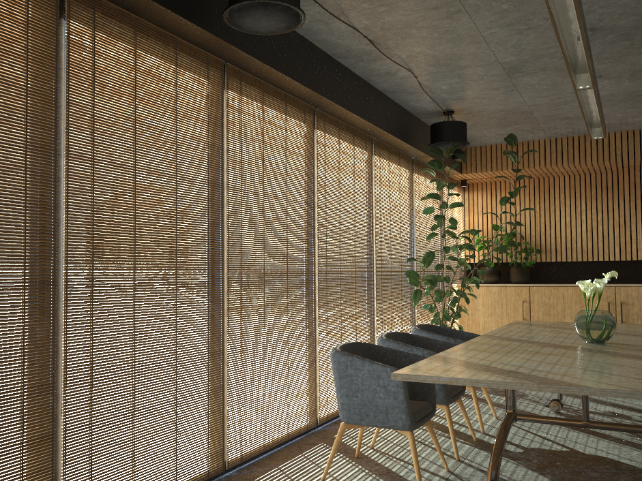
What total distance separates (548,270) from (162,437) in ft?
27.2

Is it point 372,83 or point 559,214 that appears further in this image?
point 559,214

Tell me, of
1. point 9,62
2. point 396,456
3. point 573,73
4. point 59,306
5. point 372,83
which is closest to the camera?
point 9,62

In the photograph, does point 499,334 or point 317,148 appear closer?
point 499,334

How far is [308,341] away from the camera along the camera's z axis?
5.58 metres

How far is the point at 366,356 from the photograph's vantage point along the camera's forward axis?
4710 mm

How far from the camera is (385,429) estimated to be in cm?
567

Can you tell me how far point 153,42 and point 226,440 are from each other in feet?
9.29

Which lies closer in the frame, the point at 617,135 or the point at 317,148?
the point at 317,148

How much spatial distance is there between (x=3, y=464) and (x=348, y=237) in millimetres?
4170

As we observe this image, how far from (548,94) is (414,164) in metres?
2.10

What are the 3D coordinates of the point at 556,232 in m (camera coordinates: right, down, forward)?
(3.95, -0.13, 10.22)

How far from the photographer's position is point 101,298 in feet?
11.2

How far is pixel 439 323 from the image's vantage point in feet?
27.7

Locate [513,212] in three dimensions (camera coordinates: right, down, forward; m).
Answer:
(3.34, -0.49, 10.55)

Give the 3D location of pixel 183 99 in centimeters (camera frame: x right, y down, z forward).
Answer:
(-94, -96, 411)

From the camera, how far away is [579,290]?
9.46m

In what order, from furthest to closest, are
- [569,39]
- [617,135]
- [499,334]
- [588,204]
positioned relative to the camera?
[588,204], [617,135], [499,334], [569,39]

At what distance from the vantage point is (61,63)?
326 centimetres

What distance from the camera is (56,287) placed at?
3.18 meters

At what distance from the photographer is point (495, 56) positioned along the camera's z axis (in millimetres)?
5726

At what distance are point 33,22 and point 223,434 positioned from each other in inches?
116

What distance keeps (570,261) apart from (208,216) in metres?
7.63
